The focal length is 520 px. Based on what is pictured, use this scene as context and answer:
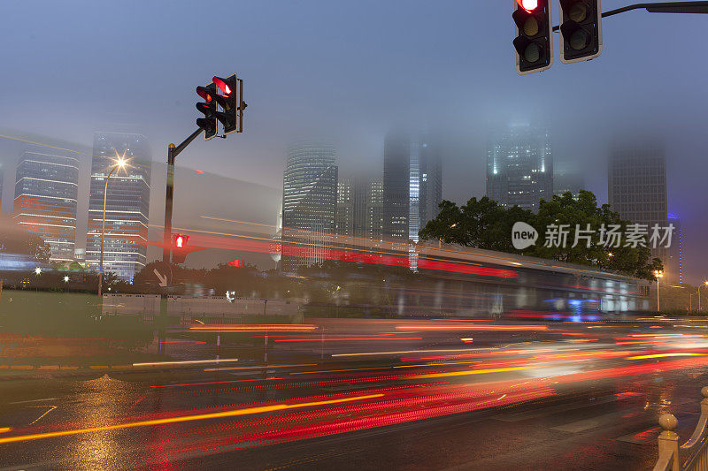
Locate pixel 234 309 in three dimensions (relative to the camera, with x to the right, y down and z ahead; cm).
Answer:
(-726, 450, 3152)

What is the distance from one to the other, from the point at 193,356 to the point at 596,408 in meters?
12.8

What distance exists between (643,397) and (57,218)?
26.6m

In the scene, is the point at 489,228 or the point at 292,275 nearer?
the point at 292,275

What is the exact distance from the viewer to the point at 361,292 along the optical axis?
20141 mm

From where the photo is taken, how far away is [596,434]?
8.88m

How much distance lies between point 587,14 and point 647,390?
39.0 ft

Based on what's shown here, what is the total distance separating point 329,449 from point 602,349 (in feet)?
74.0

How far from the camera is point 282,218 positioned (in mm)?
19891

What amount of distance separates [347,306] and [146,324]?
12.6m

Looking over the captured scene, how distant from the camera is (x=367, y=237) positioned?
2003 centimetres

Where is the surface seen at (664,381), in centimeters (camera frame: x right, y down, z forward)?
(959, 451, 1609)

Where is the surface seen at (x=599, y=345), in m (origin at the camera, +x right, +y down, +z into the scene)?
(12.97, 5.80, 27.50)

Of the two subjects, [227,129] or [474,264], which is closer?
[227,129]

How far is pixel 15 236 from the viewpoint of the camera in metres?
18.9

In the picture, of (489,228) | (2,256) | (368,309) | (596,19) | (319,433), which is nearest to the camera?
(596,19)

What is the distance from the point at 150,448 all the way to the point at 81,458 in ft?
2.81

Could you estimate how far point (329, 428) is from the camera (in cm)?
855

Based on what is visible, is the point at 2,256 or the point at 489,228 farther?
the point at 489,228

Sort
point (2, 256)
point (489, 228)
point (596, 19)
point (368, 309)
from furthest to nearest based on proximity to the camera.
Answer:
point (489, 228) → point (368, 309) → point (2, 256) → point (596, 19)

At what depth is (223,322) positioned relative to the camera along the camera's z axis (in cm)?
2919

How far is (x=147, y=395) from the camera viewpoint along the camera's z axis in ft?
36.7

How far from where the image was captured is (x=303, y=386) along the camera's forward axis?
1291cm
